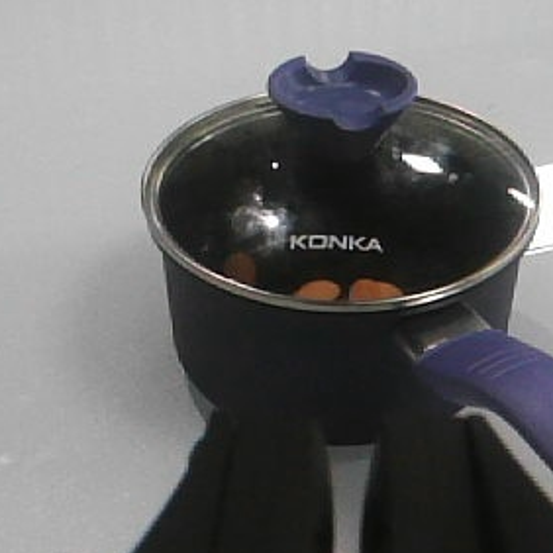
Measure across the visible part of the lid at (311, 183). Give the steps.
Real span ≈ 17.1 cm
Edges: (143, 193), (533, 172)
Span in the image = √((533 - 143)² + (193 - 172)²) = 391 px
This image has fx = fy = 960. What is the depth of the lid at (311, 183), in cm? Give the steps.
Distance = focal length × real span / span in the image = 960 × 17.1 / 391 = 42.0 cm
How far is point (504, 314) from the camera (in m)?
0.416
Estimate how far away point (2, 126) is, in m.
0.629
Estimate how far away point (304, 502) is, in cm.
9.6
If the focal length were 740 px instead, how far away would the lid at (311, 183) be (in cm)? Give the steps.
Distance = focal length × real span / span in the image = 740 × 17.1 / 391 = 32.4 cm
